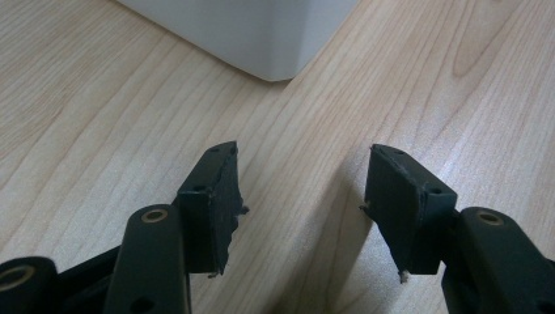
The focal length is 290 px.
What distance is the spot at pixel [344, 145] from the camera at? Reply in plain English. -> Close to 11.6 cm.
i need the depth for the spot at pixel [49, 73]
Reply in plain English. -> 12.2 cm from the camera.
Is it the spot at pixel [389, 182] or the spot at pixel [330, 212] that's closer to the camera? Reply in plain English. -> The spot at pixel [389, 182] is closer to the camera.
